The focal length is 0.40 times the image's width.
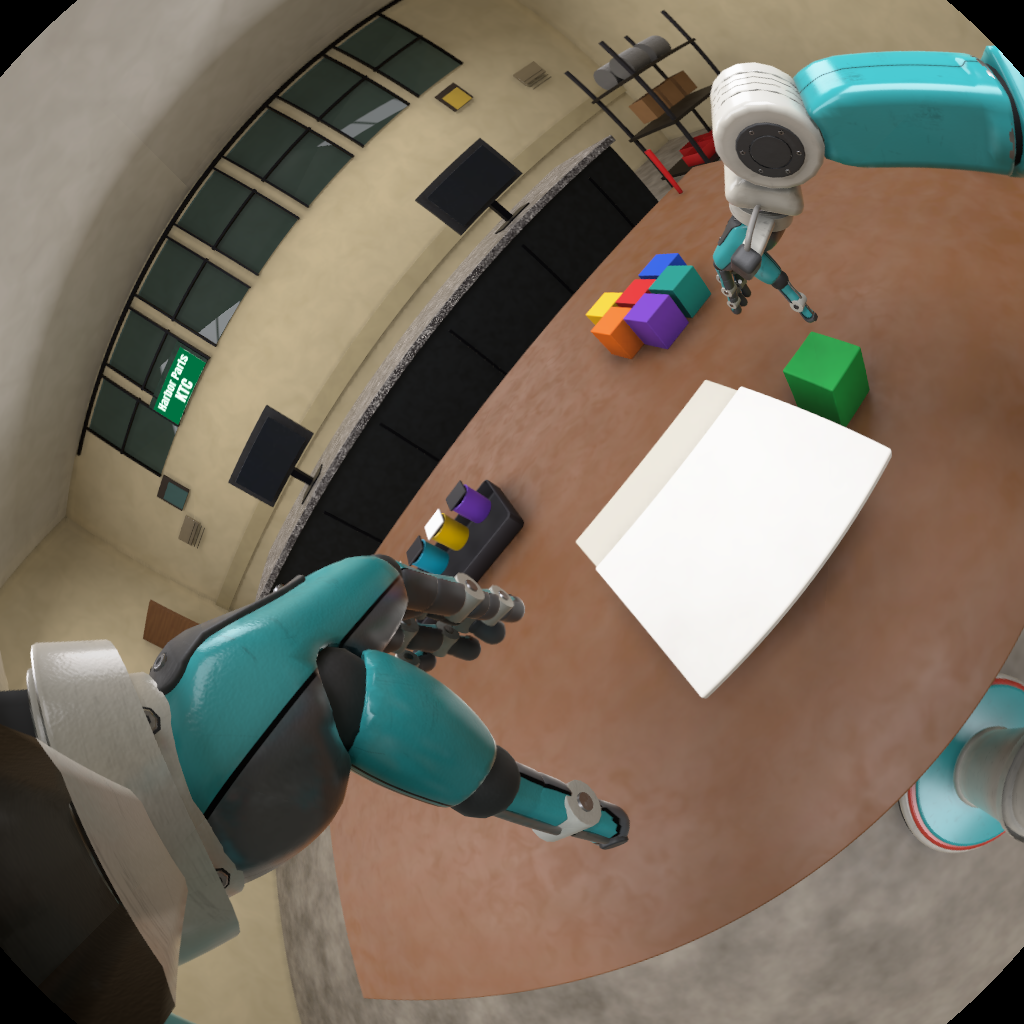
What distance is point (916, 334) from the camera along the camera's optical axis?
21.3cm

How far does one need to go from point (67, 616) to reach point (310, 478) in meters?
4.036

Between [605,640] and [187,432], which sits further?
[187,432]

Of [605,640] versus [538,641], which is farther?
[538,641]

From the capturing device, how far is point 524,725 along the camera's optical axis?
1.233 feet

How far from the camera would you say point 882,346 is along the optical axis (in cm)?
24.2

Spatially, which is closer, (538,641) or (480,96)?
(538,641)

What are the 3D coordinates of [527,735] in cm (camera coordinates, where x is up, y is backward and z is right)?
(-22.6, -36.6, 1.6)

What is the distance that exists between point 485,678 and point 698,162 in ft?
13.099

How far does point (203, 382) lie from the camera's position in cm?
349.0

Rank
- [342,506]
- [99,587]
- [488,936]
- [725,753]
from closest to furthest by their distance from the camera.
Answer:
[725,753] < [488,936] < [342,506] < [99,587]

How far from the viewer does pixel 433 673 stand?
0.534 metres

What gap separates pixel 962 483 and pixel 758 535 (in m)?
0.189

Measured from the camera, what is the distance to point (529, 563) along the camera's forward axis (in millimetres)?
495

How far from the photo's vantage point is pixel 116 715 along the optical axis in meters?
0.022

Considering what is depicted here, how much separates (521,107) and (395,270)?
2.632 meters

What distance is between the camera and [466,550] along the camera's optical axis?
0.616 metres

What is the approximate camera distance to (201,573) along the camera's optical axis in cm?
445.6

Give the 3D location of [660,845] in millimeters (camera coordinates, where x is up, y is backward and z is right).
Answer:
(-250, -217, 111)

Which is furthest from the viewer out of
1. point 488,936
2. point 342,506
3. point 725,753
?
point 342,506

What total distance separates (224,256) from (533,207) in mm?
3517

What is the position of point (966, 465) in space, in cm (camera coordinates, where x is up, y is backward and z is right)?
(3.4, -15.9, 33.3)

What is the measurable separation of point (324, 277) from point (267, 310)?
0.718m
